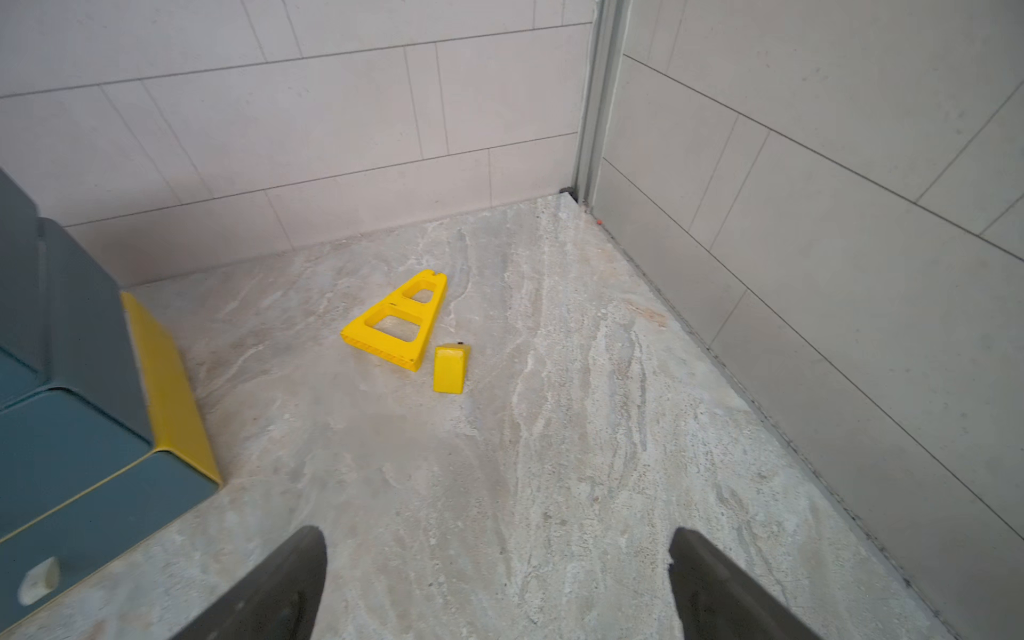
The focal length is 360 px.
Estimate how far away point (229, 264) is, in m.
0.497
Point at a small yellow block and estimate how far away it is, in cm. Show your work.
Location: (448, 367)
Edge pixels: (447, 393), (453, 343)
Span in pixels = √((453 - 447)² + (393 - 343)²) = 50 px
Real span ≈ 4.7 cm
Distance from the camera = focal length · real span / span in pixels = 360 · 4.7 / 50 = 33.8 cm
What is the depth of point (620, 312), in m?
0.417
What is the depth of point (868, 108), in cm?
24.4
